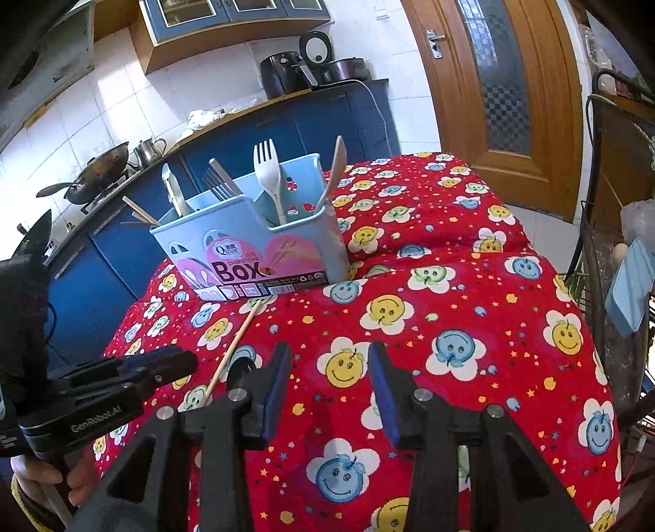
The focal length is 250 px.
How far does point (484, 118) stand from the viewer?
90.6 centimetres

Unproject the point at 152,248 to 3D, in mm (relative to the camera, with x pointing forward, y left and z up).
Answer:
(642, 549, 113)

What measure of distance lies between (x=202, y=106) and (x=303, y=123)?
61.2cm

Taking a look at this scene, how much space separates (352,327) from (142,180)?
0.756 m

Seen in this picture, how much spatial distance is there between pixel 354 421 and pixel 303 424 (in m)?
0.032

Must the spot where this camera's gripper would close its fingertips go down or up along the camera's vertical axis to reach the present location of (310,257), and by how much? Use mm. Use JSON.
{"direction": "up", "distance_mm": 60}

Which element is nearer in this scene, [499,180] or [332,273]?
[332,273]

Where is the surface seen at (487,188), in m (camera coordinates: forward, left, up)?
(0.274, -0.216, 0.130)

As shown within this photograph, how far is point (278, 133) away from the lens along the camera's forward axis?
0.825 metres

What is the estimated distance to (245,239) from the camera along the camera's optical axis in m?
0.205

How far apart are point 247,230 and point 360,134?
3.974 feet

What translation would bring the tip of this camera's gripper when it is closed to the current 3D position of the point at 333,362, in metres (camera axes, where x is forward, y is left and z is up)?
(0.038, -0.002, -0.017)

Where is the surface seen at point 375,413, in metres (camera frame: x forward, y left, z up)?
(0.131, -0.028, -0.075)

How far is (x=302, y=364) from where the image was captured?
0.174 metres

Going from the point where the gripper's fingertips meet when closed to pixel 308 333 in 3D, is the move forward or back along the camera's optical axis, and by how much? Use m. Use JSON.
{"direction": "forward", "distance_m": 0.062}

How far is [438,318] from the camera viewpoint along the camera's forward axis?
0.165 m

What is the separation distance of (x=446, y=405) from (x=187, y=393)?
20.6 centimetres

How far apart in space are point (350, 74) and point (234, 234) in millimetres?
1397

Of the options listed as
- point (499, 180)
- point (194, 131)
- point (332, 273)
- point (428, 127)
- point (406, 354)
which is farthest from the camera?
point (428, 127)

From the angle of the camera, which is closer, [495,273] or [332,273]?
[495,273]

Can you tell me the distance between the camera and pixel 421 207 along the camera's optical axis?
0.270m

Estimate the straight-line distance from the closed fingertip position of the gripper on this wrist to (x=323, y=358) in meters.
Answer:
0.045

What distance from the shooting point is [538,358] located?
113 millimetres

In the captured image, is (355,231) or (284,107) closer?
(355,231)

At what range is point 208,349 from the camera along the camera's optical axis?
0.689 feet

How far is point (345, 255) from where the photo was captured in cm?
25.5

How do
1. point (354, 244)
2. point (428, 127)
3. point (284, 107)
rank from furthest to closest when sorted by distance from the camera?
point (428, 127), point (284, 107), point (354, 244)
